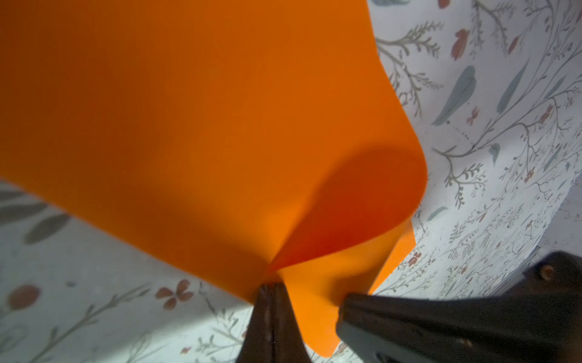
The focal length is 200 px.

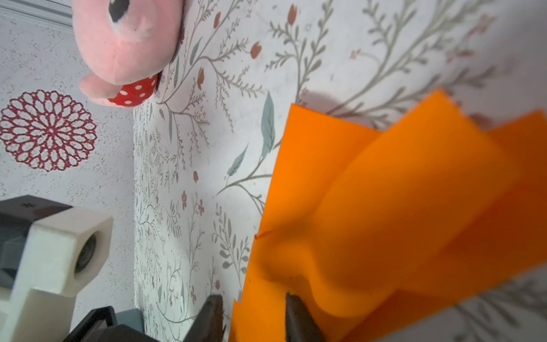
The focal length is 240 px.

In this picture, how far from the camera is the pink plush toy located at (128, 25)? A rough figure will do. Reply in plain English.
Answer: 17 centimeters or so.
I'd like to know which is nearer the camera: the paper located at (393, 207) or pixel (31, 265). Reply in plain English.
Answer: Going with the paper located at (393, 207).
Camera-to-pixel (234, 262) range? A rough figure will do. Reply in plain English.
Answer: 14 centimeters or so.
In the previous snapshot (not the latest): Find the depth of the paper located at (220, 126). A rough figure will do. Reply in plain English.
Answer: Close to 6 centimeters.
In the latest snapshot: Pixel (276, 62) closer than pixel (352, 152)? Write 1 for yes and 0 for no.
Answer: 0
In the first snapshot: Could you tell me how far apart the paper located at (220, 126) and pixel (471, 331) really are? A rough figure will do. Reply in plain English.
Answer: Just about 10 centimeters.
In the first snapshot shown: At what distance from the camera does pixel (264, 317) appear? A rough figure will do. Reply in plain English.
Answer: Estimated at 7 centimeters.
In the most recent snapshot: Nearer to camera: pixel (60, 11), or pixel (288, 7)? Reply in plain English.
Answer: Should be pixel (288, 7).
